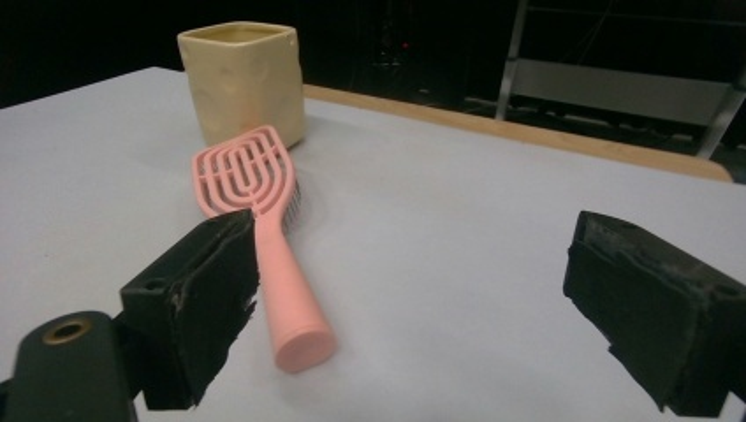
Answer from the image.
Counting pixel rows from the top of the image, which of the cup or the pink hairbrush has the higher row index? the pink hairbrush
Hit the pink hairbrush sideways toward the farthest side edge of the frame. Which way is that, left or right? right
